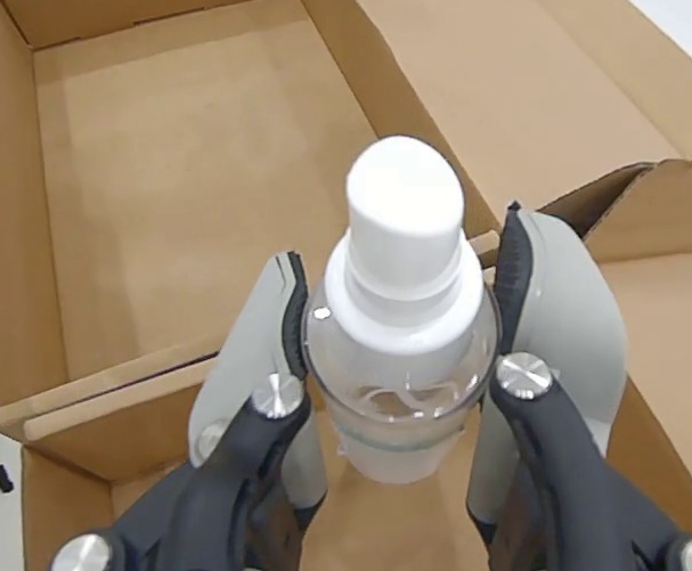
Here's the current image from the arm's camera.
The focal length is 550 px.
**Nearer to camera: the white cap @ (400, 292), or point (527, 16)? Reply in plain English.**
I'd say the white cap @ (400, 292).

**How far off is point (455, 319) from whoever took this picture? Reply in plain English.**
I'd say 93 mm.

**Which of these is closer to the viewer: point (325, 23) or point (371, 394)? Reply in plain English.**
It looks like point (371, 394) is nearer.

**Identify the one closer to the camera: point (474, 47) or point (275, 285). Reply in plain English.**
Point (275, 285) sits closer.

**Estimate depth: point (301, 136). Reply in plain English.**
About 359 mm from the camera.

